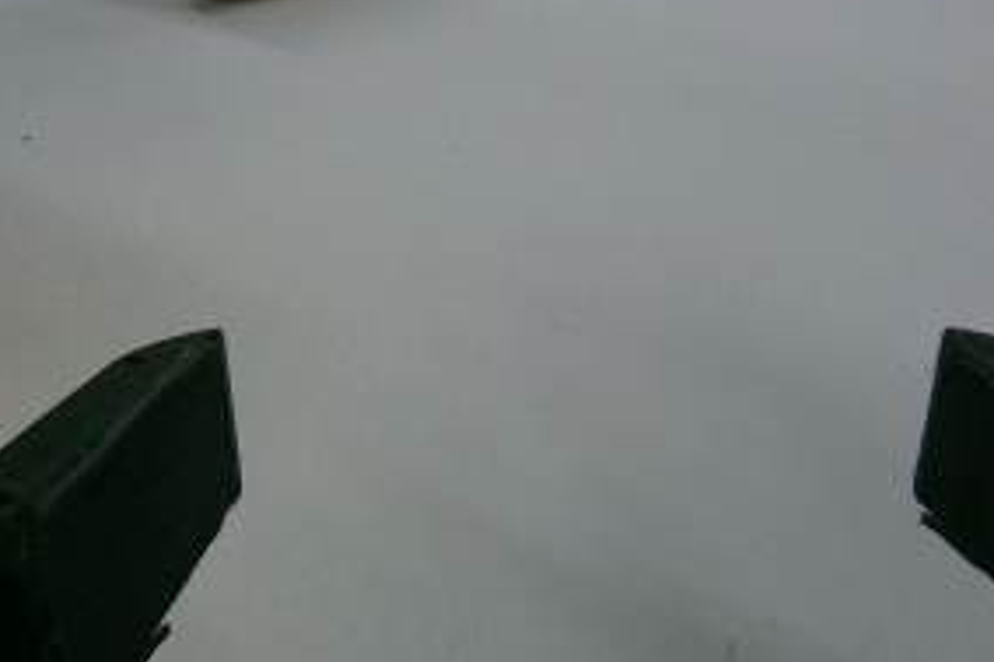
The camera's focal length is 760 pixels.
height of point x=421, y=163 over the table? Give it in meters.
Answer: about 0.000m
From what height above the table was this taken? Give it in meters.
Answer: about 0.136m
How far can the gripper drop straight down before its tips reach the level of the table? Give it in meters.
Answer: about 0.051m
